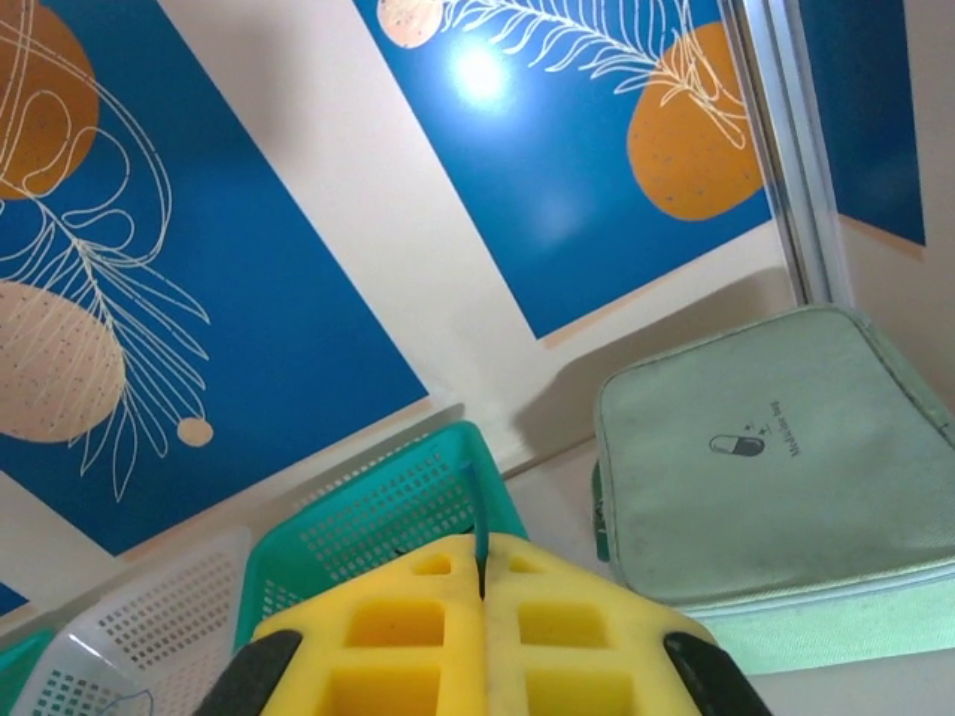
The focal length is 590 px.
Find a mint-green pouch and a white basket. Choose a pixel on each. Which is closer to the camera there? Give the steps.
Mint-green pouch: pixel (773, 476), depth ≈ 39.3 cm
White basket: pixel (141, 655), depth ≈ 66.1 cm
Comparison: 39.3 < 66.1
Answer: mint-green pouch
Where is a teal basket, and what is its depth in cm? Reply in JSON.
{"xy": [409, 500], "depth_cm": 59.9}
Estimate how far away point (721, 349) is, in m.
0.50
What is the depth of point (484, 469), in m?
0.51
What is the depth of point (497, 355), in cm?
59.5
